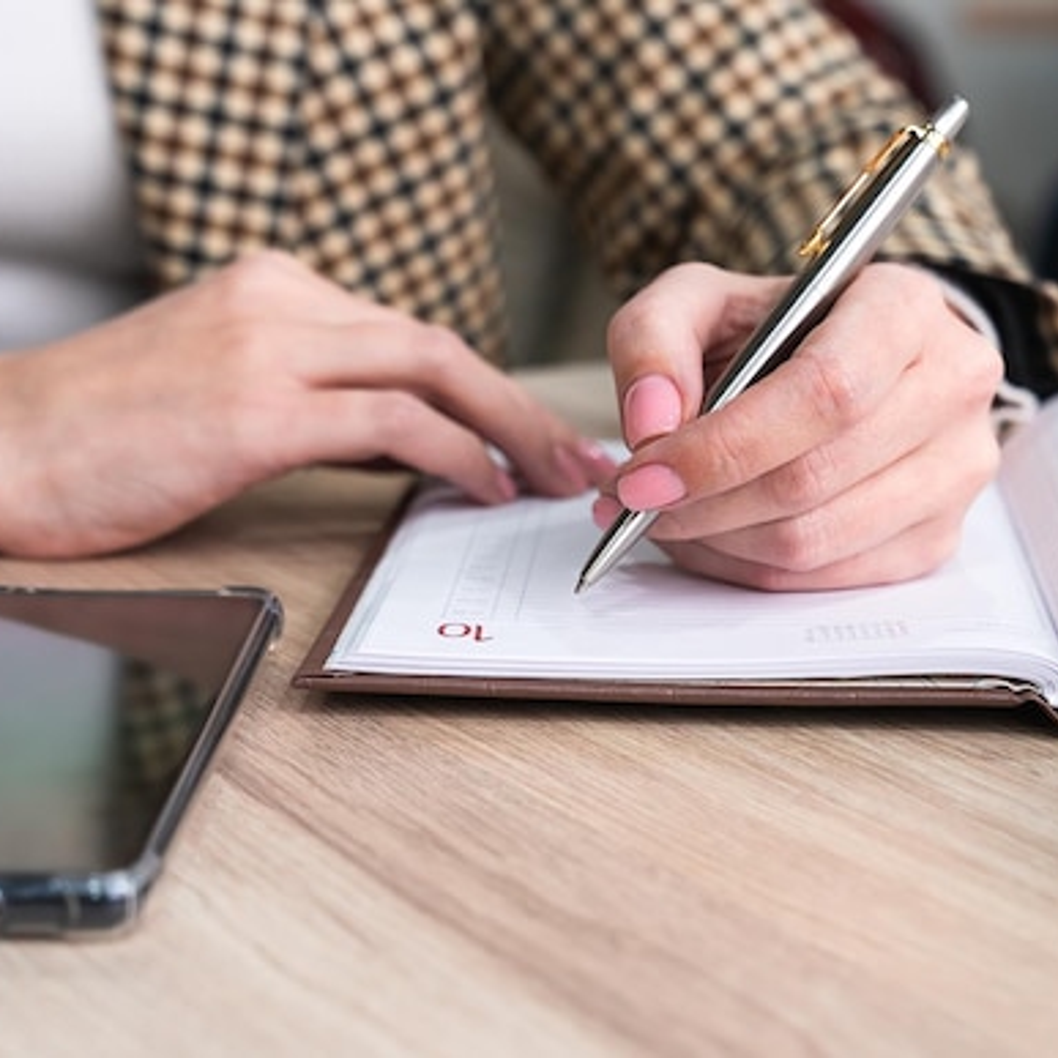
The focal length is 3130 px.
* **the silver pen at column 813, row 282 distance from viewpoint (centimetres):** 64.8
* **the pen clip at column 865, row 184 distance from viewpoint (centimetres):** 65.5
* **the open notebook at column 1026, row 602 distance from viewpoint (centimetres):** 65.7
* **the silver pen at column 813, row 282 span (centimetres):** 12.9
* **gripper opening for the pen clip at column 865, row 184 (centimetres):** 0.4
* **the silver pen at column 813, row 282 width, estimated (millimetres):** 9
